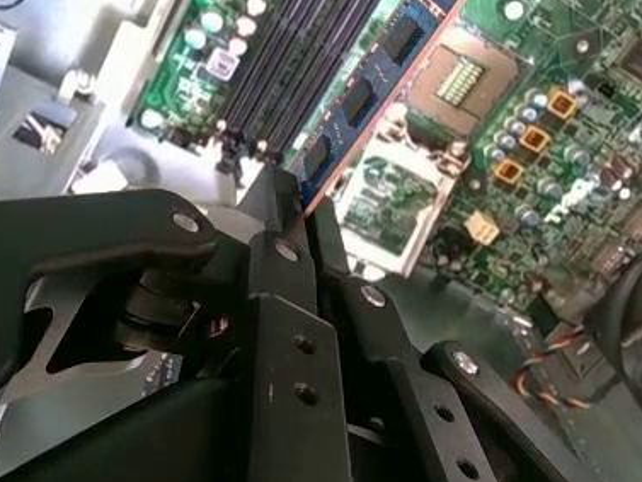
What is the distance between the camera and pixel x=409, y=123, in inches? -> Roughly 12.1 in from the viewpoint.
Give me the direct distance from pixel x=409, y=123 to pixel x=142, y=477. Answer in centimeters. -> Close to 25.9 cm.
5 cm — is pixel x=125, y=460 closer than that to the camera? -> No
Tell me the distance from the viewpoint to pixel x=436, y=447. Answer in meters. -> Looks like 0.084 m.
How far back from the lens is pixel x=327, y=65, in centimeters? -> Pixel x=327, y=65 sits about 28.5 cm away.
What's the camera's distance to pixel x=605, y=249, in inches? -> Roughly 13.8 in from the viewpoint.
